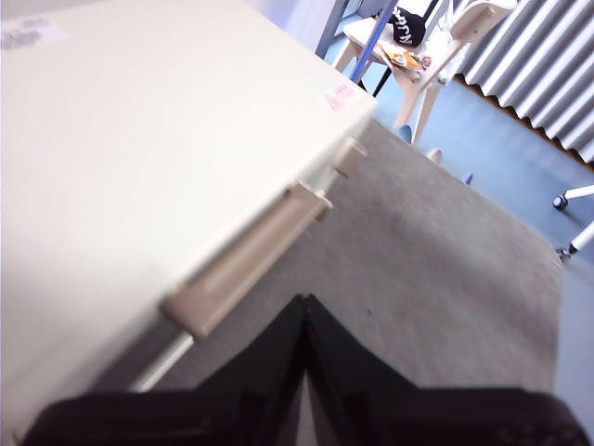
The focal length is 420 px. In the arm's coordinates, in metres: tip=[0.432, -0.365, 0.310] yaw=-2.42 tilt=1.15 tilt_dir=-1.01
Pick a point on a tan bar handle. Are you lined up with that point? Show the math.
Tan bar handle: at (249, 263)
Spot straight below the gripper: (241, 423)
Gap right in the image ≈ -0.002 m
Gap up in the image ≈ 0.094 m
Image right, in the arm's axes = (cos(yaw), sin(yaw)) = (cos(-2.42), sin(-2.42)) = (-0.751, -0.661)
Image up, in the arm's axes = (-sin(yaw), cos(yaw)) = (0.661, -0.751)
Move = gap right * image right + gap up * image up = -0.002 * (-0.751, -0.661) + 0.094 * (0.661, -0.751) = (0.064, -0.069) m
New position = tip + move = (0.432, -0.365) + (0.064, -0.069) = (0.496, -0.434) m
Distance to move = sqrt(0.064^2 + (-0.069)^2) = 0.094 m
Lined up (within 0.02 m)? 0.094 >= 0.02, so no
